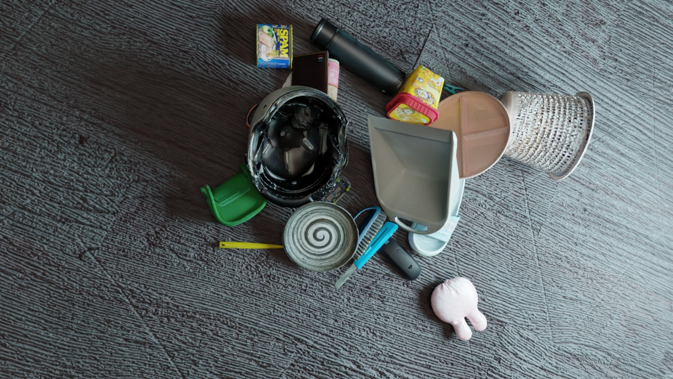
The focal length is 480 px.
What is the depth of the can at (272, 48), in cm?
114.1
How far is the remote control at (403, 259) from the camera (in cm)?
120.6
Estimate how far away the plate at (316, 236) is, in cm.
112.7
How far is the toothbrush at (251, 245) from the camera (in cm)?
113.5
